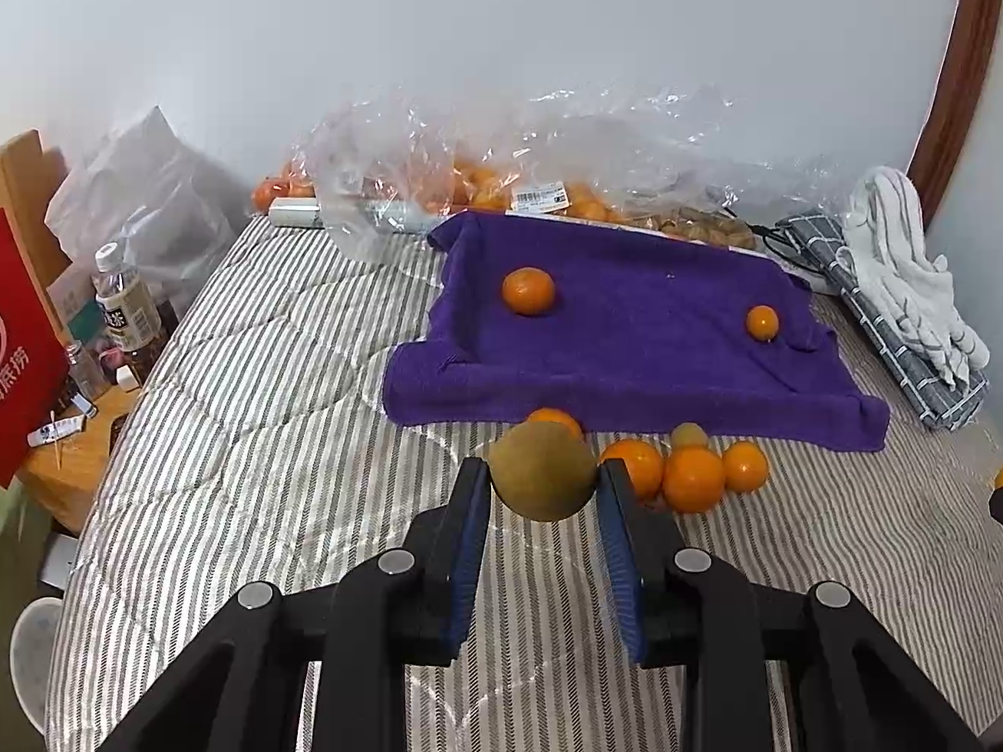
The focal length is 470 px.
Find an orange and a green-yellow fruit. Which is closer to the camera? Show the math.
Orange: at (645, 464), depth ≈ 26.1 cm
Green-yellow fruit: at (542, 471), depth ≈ 11.2 cm
Comparison: 11.2 < 26.1
Answer: green-yellow fruit
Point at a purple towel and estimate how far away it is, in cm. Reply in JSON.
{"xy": [641, 343], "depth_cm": 37.7}
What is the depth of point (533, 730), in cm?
16.7
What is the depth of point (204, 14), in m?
0.352
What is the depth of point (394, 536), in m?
0.234
